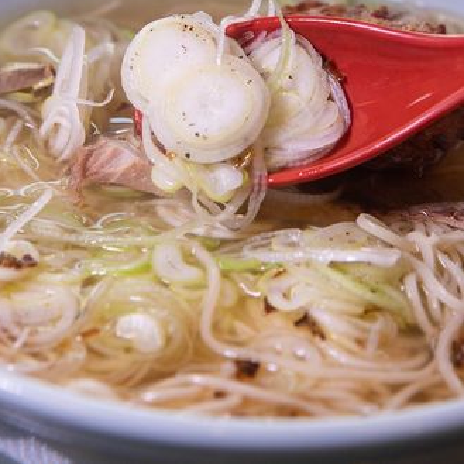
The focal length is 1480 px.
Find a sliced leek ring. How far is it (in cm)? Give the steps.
Location: (210, 110)
Opposite edges: (155, 134), (265, 86)
Size in the image = √((265 − 155)² + (134 − 86)²) = 120 px
Actual size ≈ 2.5 cm
Distance from the camera = focal length × actual size / size in the image = 1480 × 2.5 / 120 = 30.8 cm
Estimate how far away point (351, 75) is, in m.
0.338
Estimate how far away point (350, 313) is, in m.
0.303
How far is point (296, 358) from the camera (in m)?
0.296
